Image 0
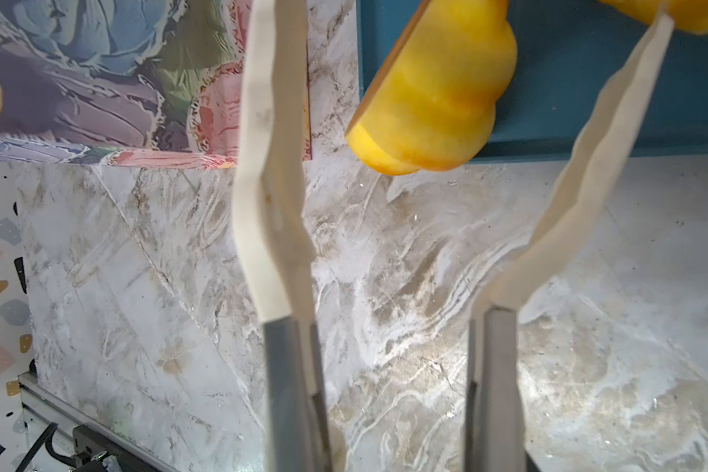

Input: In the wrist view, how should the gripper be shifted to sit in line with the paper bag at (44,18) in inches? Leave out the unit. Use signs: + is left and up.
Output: [4.8, 3.6]
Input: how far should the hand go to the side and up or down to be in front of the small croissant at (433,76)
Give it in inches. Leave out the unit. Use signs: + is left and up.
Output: [-0.5, 3.0]
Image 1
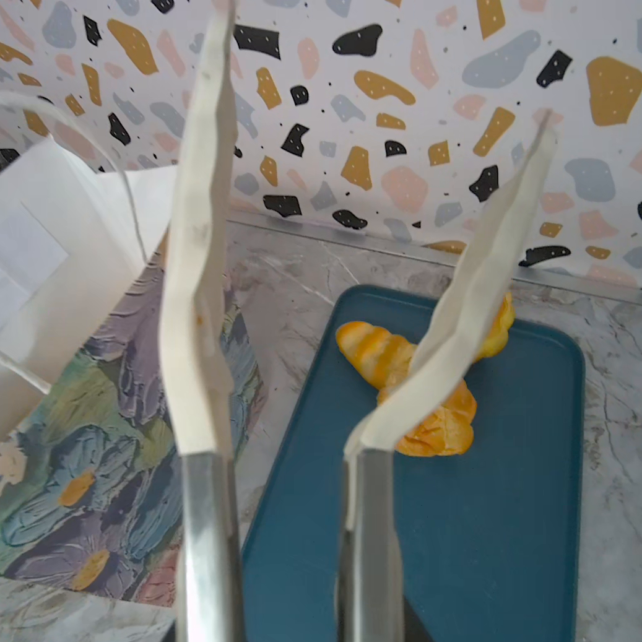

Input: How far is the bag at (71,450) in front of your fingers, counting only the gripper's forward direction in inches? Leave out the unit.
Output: 3.6
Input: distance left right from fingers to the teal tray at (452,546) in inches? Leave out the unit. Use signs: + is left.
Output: -5.5
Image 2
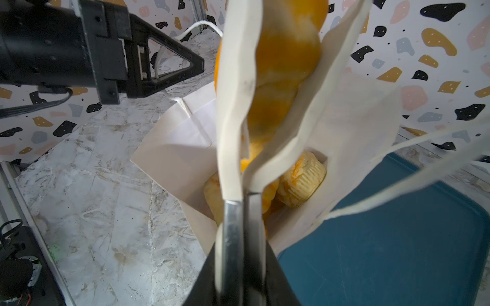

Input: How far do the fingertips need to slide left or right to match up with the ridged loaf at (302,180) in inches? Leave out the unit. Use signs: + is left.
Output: -3.0
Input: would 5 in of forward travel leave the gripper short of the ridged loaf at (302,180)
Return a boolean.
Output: False
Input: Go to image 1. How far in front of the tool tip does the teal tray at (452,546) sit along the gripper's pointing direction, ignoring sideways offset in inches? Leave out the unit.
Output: 7.7
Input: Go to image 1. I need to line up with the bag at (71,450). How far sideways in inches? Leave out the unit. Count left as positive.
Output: 3.9
